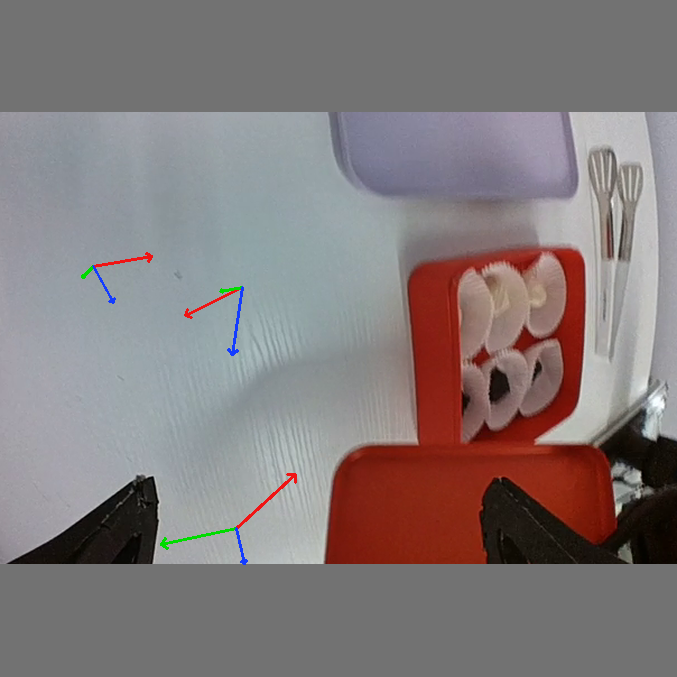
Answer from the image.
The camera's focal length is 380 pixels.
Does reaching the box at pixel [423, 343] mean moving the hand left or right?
right
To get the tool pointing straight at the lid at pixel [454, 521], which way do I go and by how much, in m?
right 0.076, then down 0.098
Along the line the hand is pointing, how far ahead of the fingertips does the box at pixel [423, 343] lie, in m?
0.201
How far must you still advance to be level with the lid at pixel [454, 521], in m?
0.054
